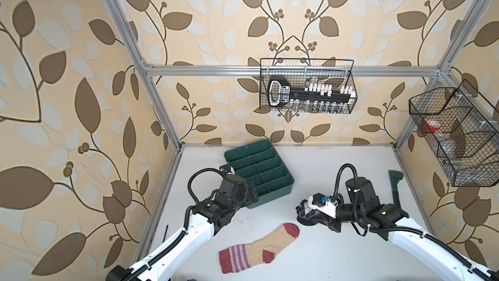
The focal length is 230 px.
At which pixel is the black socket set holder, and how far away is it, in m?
(280, 93), 0.851 m
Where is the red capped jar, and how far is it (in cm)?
(433, 126), 81.7 cm
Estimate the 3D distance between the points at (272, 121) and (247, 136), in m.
0.161
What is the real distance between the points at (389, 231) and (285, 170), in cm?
54.9
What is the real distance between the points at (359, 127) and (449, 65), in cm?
41.7
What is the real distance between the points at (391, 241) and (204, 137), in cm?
99.3
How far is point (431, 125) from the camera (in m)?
0.820
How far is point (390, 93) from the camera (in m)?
1.028
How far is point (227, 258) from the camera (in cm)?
85.2
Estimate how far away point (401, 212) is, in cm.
57.0
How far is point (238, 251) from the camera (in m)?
0.867
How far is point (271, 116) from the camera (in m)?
1.126
